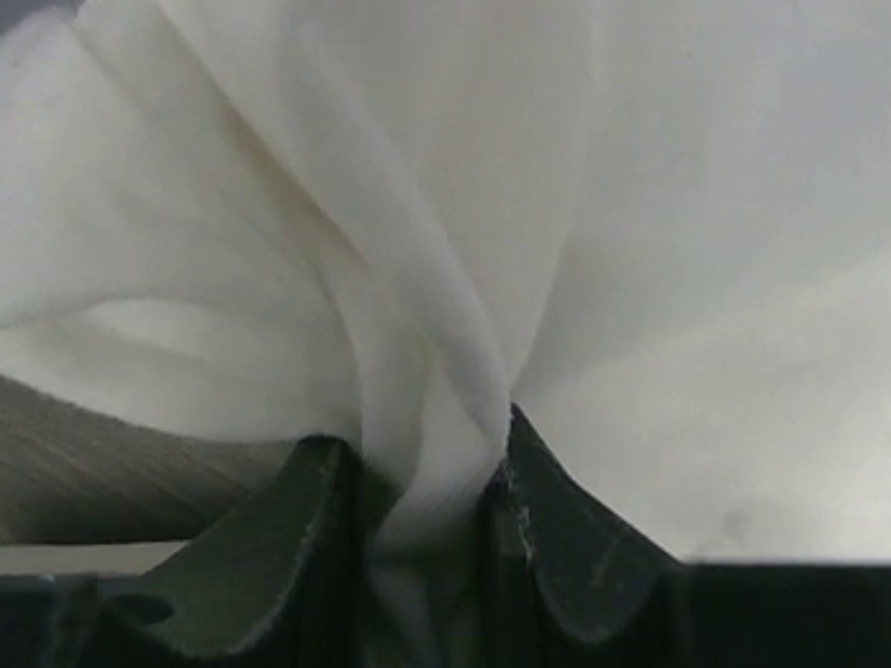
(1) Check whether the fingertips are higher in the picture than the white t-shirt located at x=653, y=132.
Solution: no
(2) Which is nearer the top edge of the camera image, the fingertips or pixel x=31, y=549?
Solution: the fingertips
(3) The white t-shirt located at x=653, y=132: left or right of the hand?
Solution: right
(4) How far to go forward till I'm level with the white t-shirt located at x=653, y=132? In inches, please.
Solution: 1.2 inches
